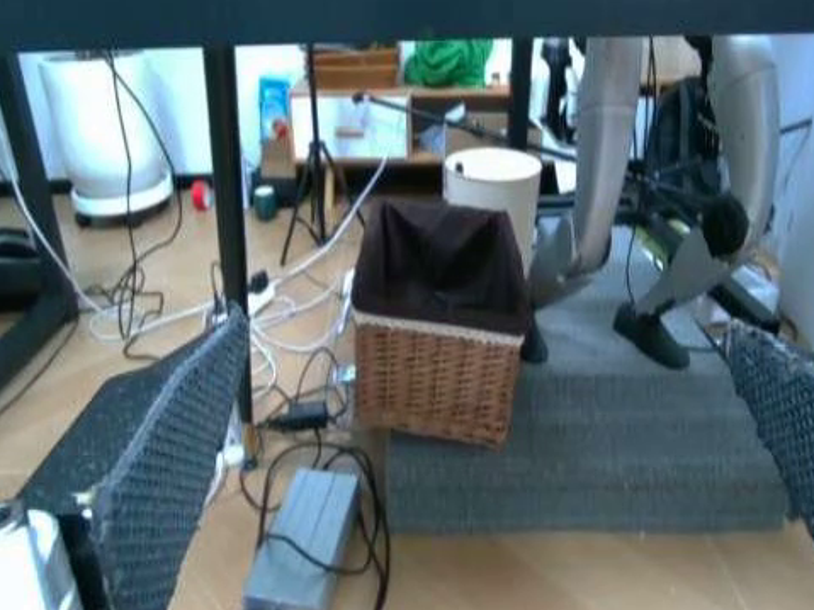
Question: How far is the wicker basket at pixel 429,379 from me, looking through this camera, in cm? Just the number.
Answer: 100.0

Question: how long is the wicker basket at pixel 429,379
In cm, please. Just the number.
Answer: 28.4

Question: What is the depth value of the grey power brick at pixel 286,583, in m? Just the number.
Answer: 0.906

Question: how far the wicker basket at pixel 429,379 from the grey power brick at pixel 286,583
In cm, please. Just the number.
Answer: 35.4

